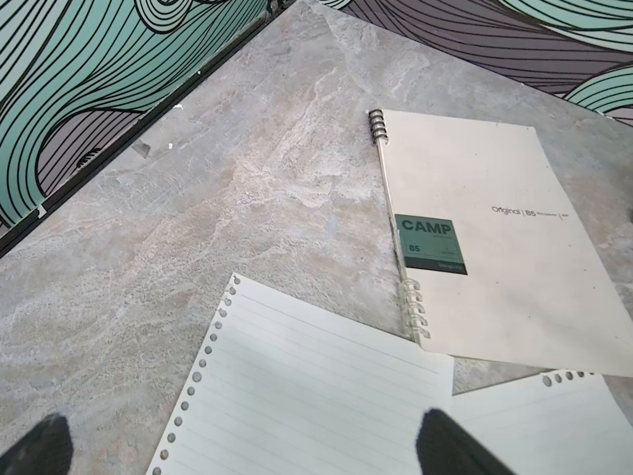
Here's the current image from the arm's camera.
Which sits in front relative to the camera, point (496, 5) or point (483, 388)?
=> Point (483, 388)
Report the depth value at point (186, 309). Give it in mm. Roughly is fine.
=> 261 mm
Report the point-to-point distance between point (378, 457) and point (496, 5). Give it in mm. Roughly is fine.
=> 542 mm
